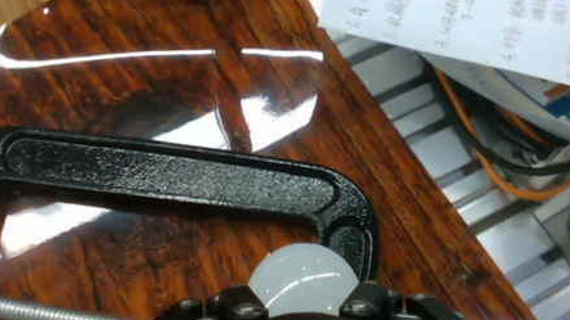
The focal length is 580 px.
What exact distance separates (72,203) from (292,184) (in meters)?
0.150

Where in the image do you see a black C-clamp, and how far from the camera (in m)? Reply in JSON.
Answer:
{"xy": [157, 168], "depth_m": 0.406}

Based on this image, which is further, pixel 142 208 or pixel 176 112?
pixel 176 112

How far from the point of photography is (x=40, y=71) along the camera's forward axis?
1.462 feet

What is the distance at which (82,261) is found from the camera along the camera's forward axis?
15.48 inches

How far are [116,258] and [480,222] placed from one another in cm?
25.0

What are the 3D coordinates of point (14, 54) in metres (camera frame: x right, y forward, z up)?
(-0.204, 0.449, 0.080)

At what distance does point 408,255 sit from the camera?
1.303 feet

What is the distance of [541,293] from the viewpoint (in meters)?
0.390

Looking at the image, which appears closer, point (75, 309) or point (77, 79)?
point (75, 309)

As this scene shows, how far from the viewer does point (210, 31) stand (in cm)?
46.1

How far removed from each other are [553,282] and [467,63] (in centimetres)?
16.1

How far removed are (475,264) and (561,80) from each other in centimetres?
13.4

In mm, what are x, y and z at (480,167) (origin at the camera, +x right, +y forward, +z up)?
(145, 425, -6)

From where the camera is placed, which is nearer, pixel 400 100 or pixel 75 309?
pixel 75 309

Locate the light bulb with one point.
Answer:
(301,280)

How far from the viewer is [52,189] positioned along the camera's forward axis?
1.327 feet

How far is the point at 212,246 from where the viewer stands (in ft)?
1.306

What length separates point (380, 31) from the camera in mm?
372
